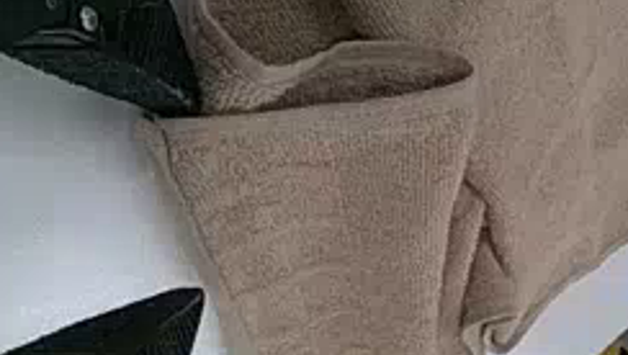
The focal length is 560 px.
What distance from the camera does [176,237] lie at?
0.756ft

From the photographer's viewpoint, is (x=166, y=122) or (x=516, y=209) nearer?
(x=166, y=122)

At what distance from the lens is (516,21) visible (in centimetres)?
21.8

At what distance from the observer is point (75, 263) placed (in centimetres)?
21.9

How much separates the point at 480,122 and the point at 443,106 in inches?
1.67

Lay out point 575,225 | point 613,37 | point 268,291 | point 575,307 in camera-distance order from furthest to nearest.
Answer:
point 575,307, point 575,225, point 613,37, point 268,291

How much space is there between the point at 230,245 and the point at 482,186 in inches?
4.18

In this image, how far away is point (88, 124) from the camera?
198 mm

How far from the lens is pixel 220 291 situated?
0.774 ft

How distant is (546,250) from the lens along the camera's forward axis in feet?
1.01

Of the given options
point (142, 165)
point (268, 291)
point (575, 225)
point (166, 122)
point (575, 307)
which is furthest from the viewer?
point (575, 307)

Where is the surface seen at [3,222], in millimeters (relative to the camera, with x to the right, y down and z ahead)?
(-101, 15, 202)

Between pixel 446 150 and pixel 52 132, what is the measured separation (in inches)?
5.12

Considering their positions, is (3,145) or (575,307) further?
(575,307)

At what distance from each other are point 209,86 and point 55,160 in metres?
0.06

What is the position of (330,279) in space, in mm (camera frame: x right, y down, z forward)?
(8, 44, 240)

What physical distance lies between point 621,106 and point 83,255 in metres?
0.28

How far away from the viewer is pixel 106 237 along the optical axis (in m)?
0.22

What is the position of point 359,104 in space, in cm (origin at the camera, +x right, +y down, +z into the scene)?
(1.6, -2.5, 18.9)

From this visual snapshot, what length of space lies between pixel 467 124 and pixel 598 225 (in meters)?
0.21

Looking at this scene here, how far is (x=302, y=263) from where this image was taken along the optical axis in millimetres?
233

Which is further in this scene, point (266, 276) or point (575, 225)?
point (575, 225)

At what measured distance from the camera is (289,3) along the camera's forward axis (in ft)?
0.64
